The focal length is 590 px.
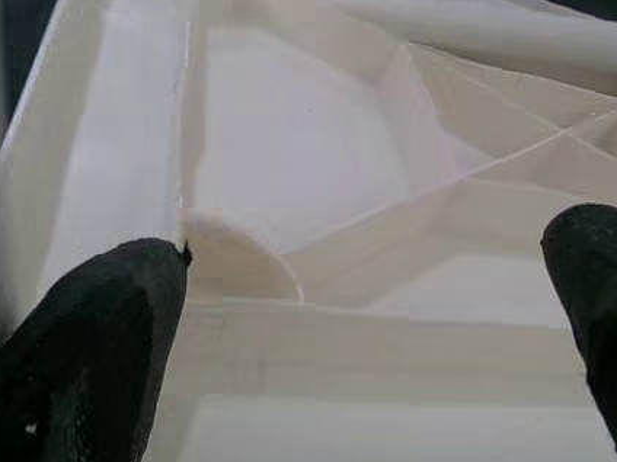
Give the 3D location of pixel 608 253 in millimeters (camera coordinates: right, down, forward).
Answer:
(42, 3, 82)

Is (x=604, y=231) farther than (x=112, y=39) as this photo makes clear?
No

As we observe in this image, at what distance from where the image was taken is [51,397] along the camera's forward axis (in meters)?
0.064

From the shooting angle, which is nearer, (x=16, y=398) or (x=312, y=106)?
(x=16, y=398)

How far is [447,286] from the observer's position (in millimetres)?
176

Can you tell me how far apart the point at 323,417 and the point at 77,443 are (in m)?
0.076

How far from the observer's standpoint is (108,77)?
0.672ft

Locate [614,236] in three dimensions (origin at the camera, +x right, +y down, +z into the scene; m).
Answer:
(0.045, 0.001, 0.086)

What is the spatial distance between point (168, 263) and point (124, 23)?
0.169 metres

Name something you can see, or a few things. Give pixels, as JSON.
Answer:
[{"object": "white tabletop", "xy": [329, 141]}]

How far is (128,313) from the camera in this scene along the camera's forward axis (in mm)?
77

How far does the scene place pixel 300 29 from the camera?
9.83 inches

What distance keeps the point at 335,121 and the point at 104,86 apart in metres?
0.086

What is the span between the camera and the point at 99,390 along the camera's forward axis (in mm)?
71

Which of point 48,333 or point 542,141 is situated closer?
point 48,333

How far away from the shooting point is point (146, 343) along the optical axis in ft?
0.272

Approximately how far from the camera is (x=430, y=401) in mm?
146
